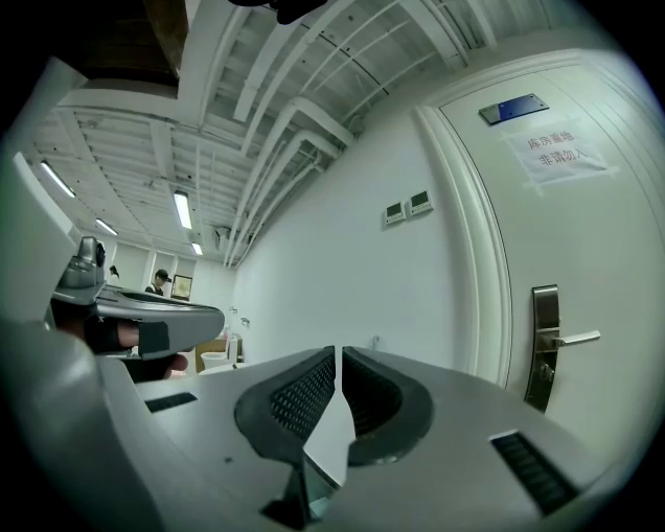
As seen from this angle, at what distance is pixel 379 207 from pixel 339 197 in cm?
38.8

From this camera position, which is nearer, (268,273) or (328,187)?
(328,187)

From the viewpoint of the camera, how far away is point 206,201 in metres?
2.236

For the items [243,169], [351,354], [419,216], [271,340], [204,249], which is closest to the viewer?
[351,354]

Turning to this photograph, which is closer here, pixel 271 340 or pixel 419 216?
pixel 419 216

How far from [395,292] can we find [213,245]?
5.060 m

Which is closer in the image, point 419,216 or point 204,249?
point 419,216

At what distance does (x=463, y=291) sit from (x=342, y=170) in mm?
1092

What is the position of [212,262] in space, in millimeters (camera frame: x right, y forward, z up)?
(-4224, 4821, 115)

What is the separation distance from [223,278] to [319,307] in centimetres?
535.9

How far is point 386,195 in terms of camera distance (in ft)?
2.334

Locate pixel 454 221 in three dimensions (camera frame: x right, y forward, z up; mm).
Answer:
(416, 450, 155)

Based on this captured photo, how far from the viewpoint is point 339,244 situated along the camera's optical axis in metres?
0.916

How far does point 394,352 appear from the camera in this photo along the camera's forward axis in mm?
516

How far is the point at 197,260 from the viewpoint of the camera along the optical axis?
4.651 metres

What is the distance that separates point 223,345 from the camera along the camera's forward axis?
252.6 centimetres

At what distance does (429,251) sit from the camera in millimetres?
506

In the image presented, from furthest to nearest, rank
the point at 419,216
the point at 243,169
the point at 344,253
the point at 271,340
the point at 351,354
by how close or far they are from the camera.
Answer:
the point at 243,169 > the point at 271,340 > the point at 344,253 > the point at 419,216 > the point at 351,354

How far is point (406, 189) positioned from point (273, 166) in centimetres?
130.7

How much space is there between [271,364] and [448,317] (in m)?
0.530

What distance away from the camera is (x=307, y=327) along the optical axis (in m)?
0.976

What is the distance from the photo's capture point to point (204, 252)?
437.6 cm

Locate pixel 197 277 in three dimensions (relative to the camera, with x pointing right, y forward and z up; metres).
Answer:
(-4.725, 4.541, -0.395)
